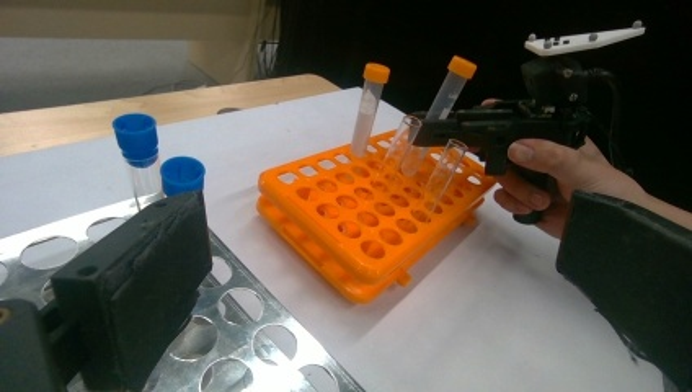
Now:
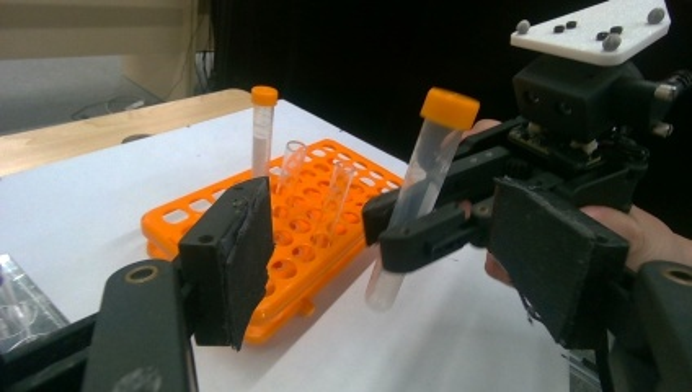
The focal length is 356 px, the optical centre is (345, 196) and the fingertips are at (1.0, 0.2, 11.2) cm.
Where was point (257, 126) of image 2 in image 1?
[364, 101]
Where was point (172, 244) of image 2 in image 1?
[290, 202]
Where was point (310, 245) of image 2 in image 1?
[412, 219]
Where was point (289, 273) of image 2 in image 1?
[396, 241]
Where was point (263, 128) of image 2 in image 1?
[370, 103]
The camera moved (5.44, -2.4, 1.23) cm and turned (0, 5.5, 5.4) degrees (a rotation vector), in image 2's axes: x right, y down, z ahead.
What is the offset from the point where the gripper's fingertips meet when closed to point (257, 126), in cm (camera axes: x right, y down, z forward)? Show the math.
Match in image 1: (364, 101)
Lens distortion: small
Corrected for the turn = (364, 101) rotated by (0, -5.5, -5.4) degrees = (321, 101)
Shift in x = 321 - 257 = 64 px
Pixels from centre = 321 - 345 = -24 px
Depth = (focal length * move right - pixels from centre * move ahead) / shift = (356 * 5.44 - (-24) * 1.23) / 64 = (1936.64 - (-29.52)) / 64 = 1966.16 / 64 = 30.7 cm
Right of the camera = (x - centre x) * depth / focal length = (257 - 345) * 30.7 / 356 = -7.6 cm
Down from the camera = (y - centre y) * depth / focal length = (126 - 196) * 30.7 / 356 = -6.0 cm
From the fingertips = (right, down, depth) - fingertips = (-7.6, -6.0, 30.7) - (1.0, 0.2, 11.2) = (-8.6, -6.2, 19.5) cm
Would closing now pinch that exact spot? no
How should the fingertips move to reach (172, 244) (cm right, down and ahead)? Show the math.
Match in image 1: (290, 202)
Lens distortion: small
Corrected for the turn = (290, 202) rotated by (0, -5.5, -5.4) degrees = (255, 209)
Shift in x = 255 - 172 = 83 px
Pixels from centre = 255 - 345 = -90 px
Depth = (focal length * move right - pixels from centre * move ahead) / shift = (356 * 5.44 - (-90) * 1.23) / 83 = (1936.64 - (-110.7)) / 83 = 2047.34 / 83 = 24.7 cm
Right of the camera = (x - centre x) * depth / focal length = (172 - 345) * 24.7 / 356 = -12.0 cm
Down from the camera = (y - centre y) * depth / focal length = (244 - 196) * 24.7 / 356 = 3.3 cm
From the fingertips = (right, down, depth) - fingertips = (-12.0, 3.3, 24.7) - (1.0, 0.2, 11.2) = (-13.0, 3.1, 13.5) cm
Would closing now pinch that exact spot? no
